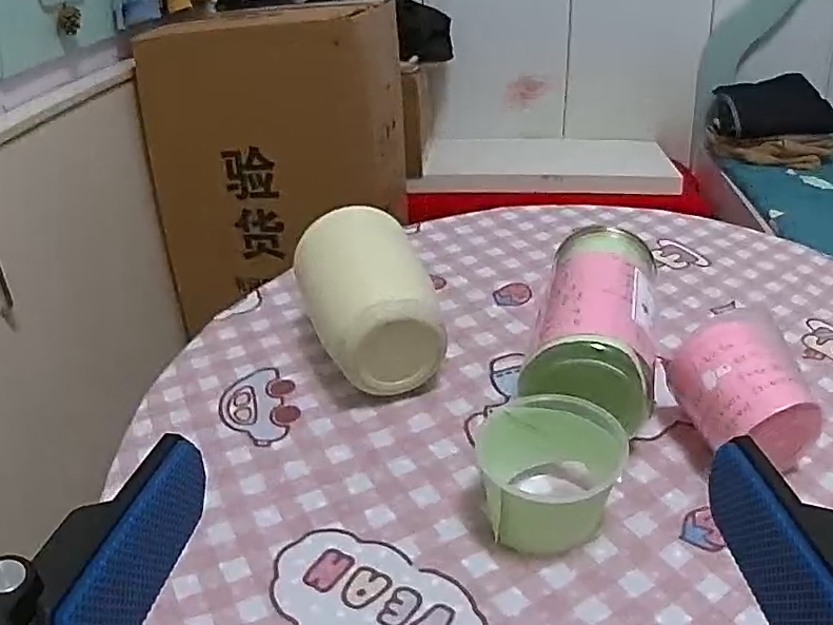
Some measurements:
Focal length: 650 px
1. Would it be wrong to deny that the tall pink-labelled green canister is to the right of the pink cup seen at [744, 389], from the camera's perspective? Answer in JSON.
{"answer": "no"}
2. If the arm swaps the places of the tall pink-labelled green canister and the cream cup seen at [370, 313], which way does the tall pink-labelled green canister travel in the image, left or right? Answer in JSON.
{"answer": "left"}
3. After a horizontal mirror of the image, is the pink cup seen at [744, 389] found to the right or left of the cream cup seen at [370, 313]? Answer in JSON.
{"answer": "left"}
